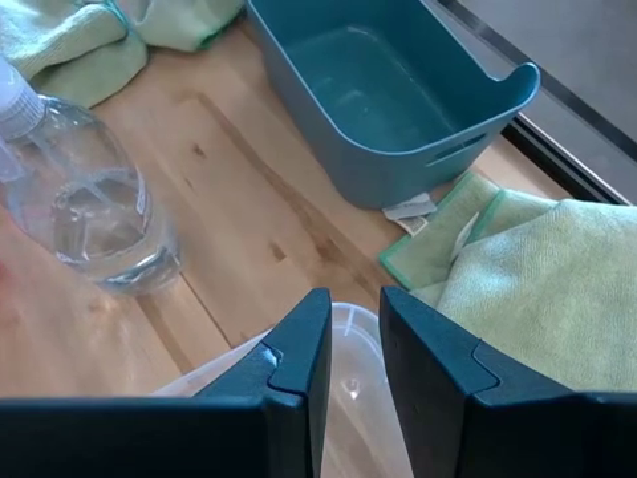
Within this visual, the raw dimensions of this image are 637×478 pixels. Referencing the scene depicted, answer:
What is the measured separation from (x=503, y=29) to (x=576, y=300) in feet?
5.983

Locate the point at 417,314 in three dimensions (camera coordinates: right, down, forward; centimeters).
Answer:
(2.0, 1.5, 8.9)

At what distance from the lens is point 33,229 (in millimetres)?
265

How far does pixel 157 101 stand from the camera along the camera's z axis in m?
0.484

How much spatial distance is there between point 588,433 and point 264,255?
0.376 metres

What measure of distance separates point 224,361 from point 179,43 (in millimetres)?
420

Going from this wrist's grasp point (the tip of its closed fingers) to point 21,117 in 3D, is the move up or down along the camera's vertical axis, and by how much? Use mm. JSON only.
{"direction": "up", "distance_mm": 78}

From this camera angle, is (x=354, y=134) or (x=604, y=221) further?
(x=354, y=134)

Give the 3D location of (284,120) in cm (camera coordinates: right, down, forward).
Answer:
(-3.7, -13.0, 47.4)

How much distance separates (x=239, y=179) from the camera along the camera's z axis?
442mm

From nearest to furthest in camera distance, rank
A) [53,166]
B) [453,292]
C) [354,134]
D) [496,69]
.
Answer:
[53,166] → [453,292] → [354,134] → [496,69]

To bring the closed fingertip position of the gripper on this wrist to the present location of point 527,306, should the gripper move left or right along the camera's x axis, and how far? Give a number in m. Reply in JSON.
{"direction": "right", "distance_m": 0.142}

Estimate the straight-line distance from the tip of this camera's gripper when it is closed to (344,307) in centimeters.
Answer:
12.5

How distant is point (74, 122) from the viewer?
0.247 meters

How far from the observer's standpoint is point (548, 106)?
1.607 meters

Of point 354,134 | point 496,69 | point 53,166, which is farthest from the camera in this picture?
point 496,69

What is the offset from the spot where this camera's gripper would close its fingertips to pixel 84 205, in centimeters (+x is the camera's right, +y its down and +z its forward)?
(-15.7, -3.9, 15.9)

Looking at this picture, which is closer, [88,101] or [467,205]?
[467,205]

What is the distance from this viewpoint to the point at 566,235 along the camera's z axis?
0.320 m

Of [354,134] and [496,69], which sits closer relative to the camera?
[354,134]

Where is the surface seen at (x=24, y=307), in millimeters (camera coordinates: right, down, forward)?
(-258, 60, 380)

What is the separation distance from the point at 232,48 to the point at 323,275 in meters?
0.309

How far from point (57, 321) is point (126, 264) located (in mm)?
104

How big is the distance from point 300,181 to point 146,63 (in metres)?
0.245

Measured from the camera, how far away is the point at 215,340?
372mm

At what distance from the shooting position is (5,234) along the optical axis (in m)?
0.410

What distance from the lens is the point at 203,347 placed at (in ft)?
1.213
